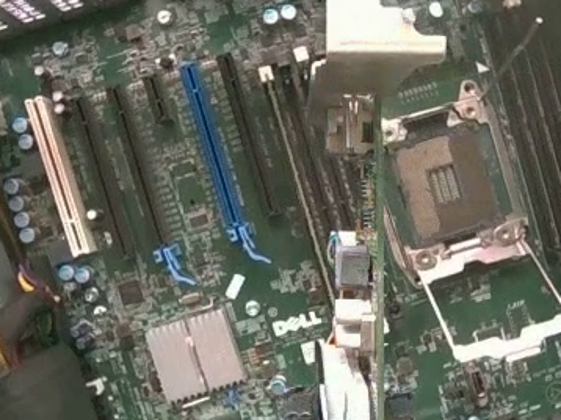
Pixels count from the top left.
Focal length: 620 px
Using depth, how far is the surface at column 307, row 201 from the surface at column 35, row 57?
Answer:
roughly 6.5 inches
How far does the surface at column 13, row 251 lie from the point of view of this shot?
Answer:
roughly 13.3 inches
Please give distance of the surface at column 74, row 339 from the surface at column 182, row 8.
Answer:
roughly 7.4 inches
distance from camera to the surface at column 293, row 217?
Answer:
roughly 13.3 inches
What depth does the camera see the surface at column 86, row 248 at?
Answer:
roughly 12.9 inches
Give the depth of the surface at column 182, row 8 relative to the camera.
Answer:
roughly 13.4 inches
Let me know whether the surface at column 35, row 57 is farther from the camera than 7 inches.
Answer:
yes
